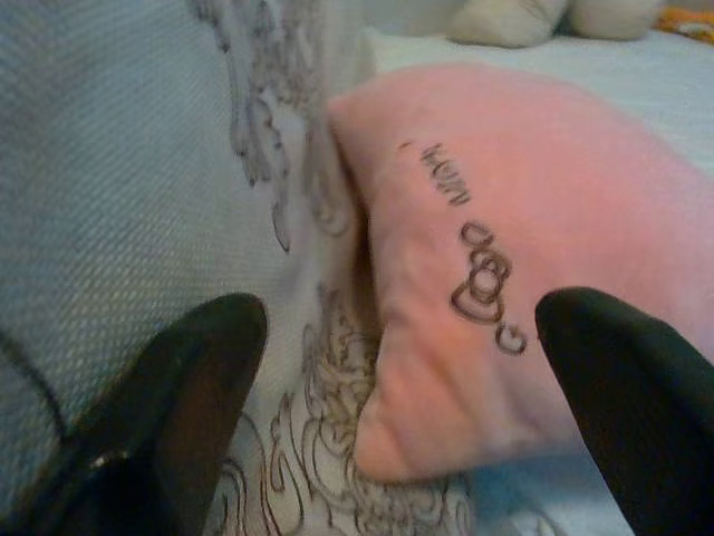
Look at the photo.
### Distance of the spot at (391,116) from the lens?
30.4 centimetres.

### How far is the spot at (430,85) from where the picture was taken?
33.4 centimetres.

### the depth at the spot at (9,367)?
6.2 centimetres.

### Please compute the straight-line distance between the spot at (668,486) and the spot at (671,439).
0.7 centimetres.

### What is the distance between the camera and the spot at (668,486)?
6.5 centimetres.

